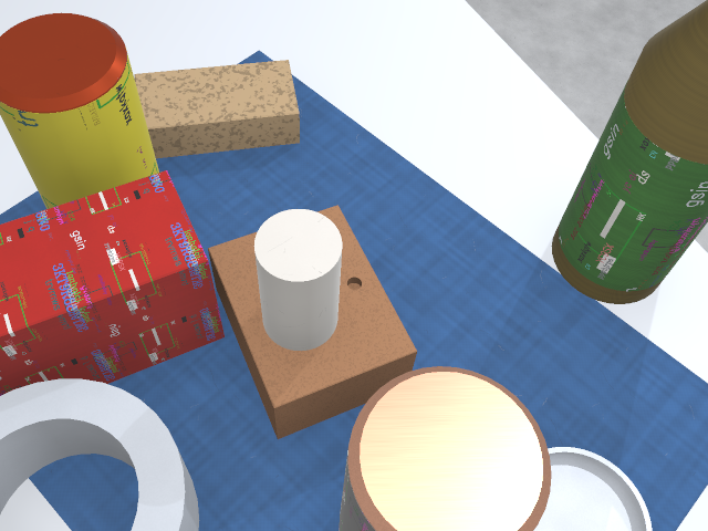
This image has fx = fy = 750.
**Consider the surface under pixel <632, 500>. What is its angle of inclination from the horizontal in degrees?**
About 67°

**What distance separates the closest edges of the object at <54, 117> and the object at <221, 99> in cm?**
About 0.9 cm

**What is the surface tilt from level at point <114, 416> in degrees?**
About 0°

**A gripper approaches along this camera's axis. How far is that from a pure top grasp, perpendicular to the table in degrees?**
About 33°

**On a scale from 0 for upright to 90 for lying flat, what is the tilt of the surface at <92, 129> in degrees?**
About 0°

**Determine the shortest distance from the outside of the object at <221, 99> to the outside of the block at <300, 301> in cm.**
About 8.5 cm

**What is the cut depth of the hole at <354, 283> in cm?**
About 0.6 cm

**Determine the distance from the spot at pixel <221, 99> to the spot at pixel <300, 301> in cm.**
About 19.9 cm

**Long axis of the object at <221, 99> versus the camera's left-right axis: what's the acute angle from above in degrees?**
About 11°

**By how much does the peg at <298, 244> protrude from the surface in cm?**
About 6.5 cm

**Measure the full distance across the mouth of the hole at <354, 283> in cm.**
About 0.8 cm

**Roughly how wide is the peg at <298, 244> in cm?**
About 3.7 cm

